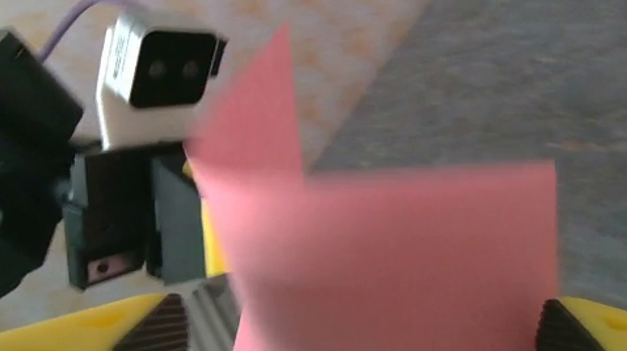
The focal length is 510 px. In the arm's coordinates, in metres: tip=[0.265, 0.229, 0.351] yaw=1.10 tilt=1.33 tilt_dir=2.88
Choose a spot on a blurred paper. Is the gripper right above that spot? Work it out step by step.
Blurred paper: pixel (395, 300)
Going straight down, the gripper lands at: (397, 336)
Error right in the image ≈ 0.003 m
Error up in the image ≈ 0.005 m
Image right, in the arm's axes = (cos(yaw), sin(yaw)) = (cos(1.10), sin(1.10)) = (0.454, 0.891)
Image up, in the arm's axes = (-sin(yaw), cos(yaw)) = (-0.891, 0.454)
Move = error right × image right + error up × image up = 0.003 × (0.454, 0.891) + 0.005 × (-0.891, 0.454) = (-0.003, 0.005) m
New position = tip + move = (0.265, 0.229) + (-0.003, 0.005) = (0.262, 0.234) m
Distance to move = √((-0.003)² + 0.005²) = 0.006 m
Lined up (within 0.02 m)? 0.006 < 0.02, so yes
